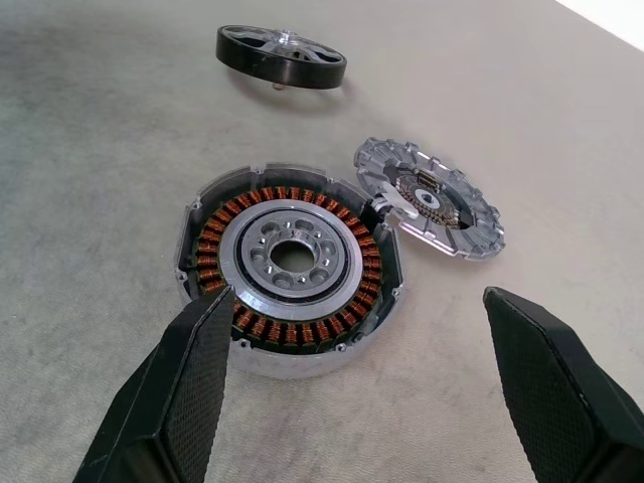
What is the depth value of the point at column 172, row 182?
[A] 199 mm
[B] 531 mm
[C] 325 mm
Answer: A
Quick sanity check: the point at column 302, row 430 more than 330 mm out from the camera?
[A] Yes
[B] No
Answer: B
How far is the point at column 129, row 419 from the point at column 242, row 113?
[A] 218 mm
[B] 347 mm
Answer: A
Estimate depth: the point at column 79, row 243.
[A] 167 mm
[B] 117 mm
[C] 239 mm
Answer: A
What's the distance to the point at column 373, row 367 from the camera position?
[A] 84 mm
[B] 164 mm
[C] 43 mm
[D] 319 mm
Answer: B
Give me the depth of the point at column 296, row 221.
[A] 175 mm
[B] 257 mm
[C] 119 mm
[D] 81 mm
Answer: A
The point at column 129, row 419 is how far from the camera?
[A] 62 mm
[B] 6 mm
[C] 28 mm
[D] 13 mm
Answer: A
